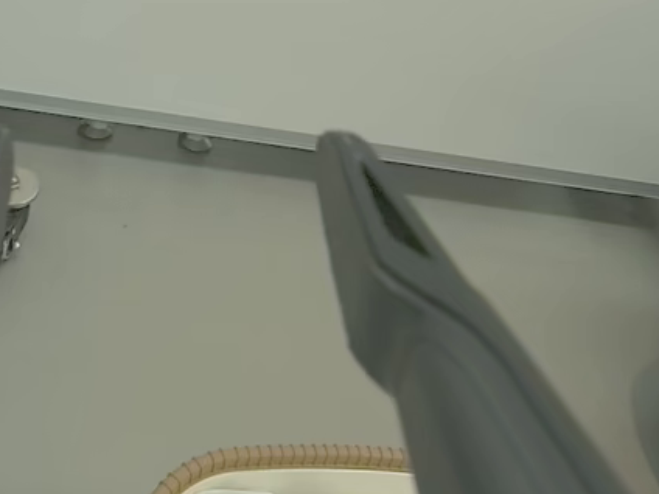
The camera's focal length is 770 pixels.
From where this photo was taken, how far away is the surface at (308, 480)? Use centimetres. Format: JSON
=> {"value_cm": 46.3}
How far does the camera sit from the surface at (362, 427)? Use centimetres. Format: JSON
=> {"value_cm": 66.5}
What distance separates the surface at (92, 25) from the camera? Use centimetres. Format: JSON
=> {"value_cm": 63.5}
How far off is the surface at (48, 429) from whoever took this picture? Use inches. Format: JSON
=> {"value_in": 22.1}
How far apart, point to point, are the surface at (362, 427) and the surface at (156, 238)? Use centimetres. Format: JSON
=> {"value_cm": 24.7}
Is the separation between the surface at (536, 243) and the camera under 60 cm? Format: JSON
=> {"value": false}
